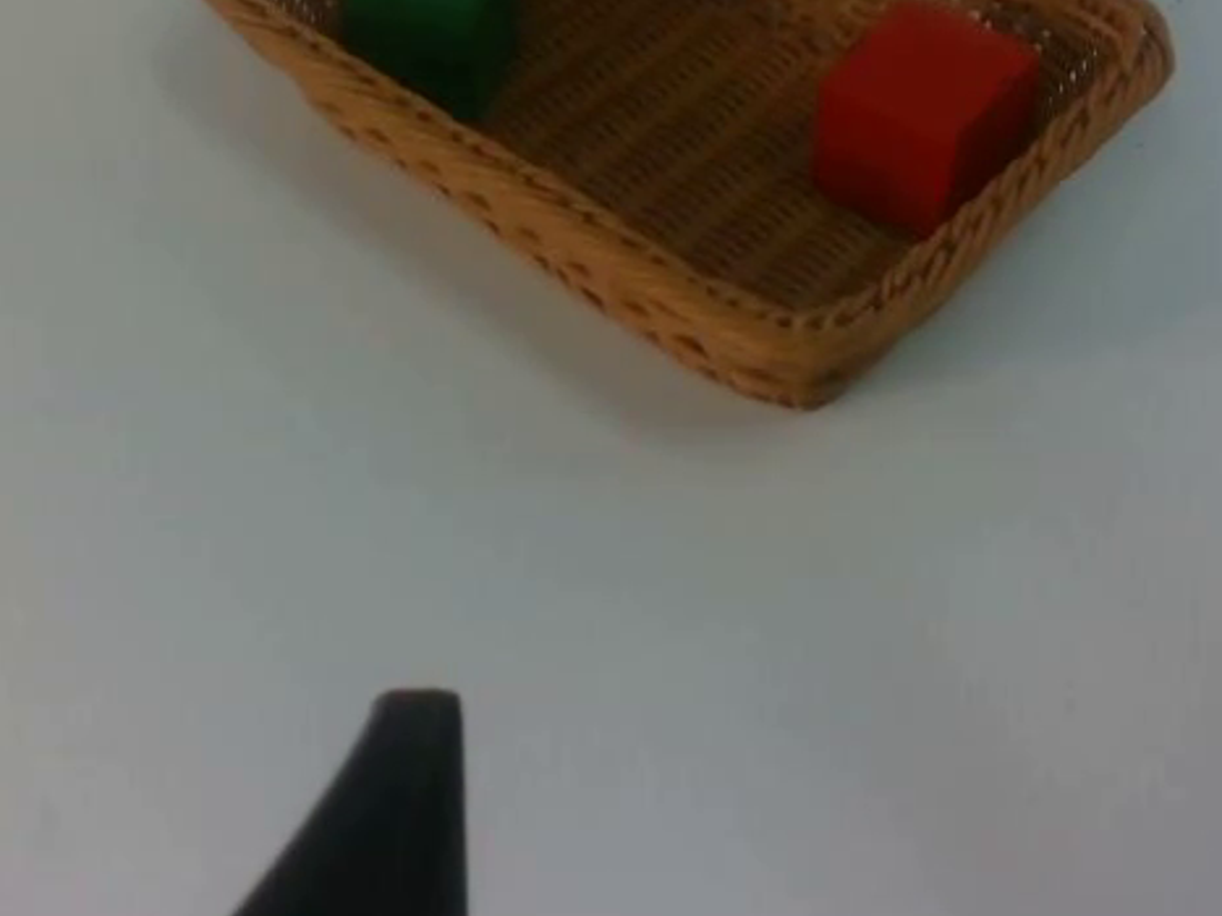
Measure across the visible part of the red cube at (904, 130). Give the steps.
Real span ≈ 7.1 cm
Opposite edges: (836, 199), (1001, 34)
Span in the image = √((1001 − 836)² + (199 − 34)²) = 233 px
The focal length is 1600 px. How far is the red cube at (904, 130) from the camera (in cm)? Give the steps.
Depth = focal length × real span ÷ span in the image = 1600 × 7.1 ÷ 233 = 48.8 cm
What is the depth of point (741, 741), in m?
0.426
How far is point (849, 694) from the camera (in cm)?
43.3
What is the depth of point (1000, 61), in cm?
49.6
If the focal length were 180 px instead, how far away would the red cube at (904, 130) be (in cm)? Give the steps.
Depth = focal length × real span ÷ span in the image = 180 × 7.1 ÷ 233 = 5.5 cm
